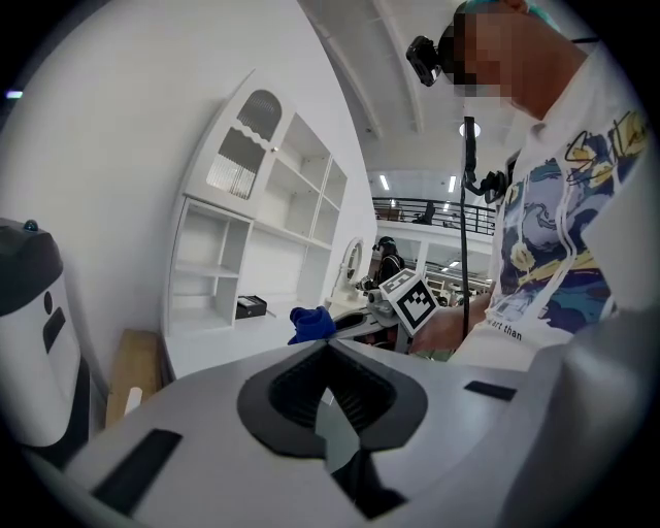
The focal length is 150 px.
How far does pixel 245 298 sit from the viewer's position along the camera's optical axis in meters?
0.841

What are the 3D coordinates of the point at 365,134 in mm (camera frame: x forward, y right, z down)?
(4162, 1214, -4280)

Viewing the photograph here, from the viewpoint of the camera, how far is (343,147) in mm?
1487

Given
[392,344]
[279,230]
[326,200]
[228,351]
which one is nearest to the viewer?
[392,344]

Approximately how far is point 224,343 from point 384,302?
60.6 centimetres

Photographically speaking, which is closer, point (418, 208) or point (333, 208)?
point (333, 208)

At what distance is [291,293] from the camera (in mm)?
1284

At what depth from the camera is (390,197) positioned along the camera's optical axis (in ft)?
16.648

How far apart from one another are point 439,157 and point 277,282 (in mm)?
6030

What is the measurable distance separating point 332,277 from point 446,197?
550.0 centimetres

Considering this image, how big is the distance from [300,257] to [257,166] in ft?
2.731

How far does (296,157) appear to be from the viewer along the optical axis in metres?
0.996

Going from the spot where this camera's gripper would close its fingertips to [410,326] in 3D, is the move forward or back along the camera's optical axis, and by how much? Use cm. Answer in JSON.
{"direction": "forward", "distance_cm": 8.3}

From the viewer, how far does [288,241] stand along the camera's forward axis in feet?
3.766

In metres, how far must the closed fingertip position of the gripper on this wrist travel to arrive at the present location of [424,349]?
0.225

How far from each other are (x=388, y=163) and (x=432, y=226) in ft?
8.408

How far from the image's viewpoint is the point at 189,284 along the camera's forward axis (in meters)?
0.609

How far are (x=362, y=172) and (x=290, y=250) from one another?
1651 millimetres

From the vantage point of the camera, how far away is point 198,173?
374mm

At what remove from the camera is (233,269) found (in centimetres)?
64.1

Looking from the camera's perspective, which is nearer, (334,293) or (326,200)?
(326,200)

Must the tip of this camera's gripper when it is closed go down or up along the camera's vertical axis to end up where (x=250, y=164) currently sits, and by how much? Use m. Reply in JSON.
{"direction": "up", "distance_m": 0.455}

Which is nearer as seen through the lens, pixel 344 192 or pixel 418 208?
pixel 344 192

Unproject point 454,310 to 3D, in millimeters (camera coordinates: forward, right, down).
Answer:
(231, 228, 85)

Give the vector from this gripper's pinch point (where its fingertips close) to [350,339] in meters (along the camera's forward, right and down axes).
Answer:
(0.097, 0.022, 0.054)

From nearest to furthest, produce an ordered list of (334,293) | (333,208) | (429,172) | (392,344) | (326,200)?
(392,344) < (326,200) < (333,208) < (334,293) < (429,172)

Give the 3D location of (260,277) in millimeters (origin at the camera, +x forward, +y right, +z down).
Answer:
(998, -461, 91)
